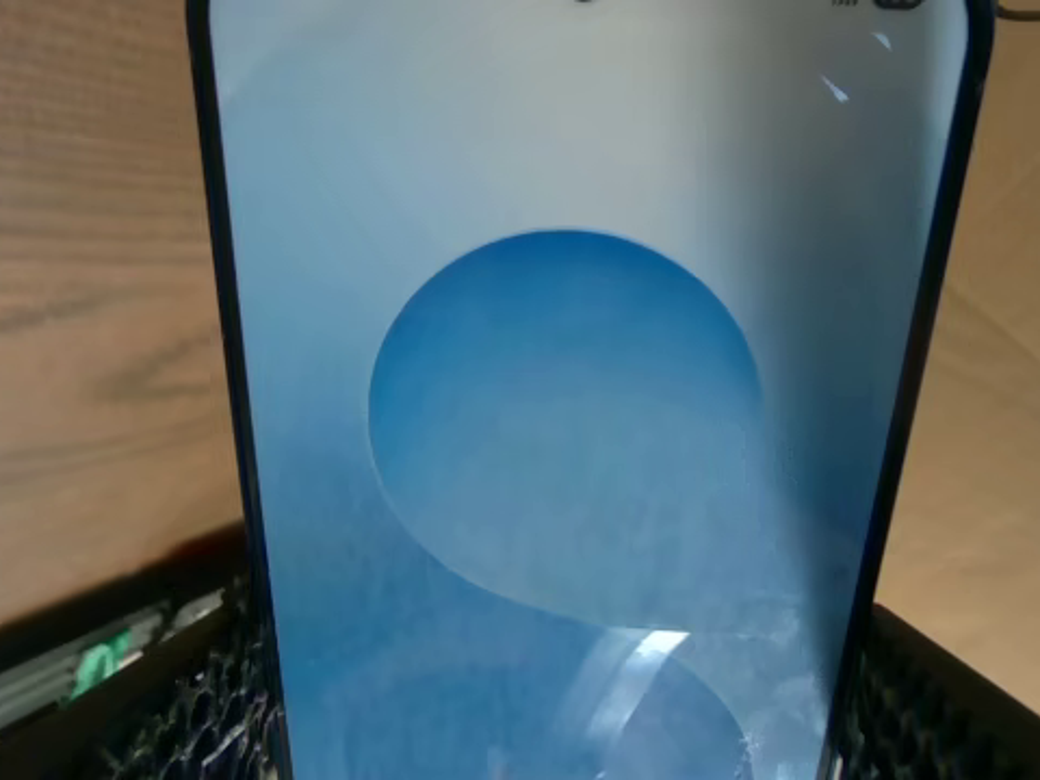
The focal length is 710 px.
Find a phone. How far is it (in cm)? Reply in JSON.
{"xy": [583, 213], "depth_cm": 7.2}
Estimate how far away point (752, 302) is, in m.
0.07
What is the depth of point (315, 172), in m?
0.07
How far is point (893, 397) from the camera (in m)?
0.08
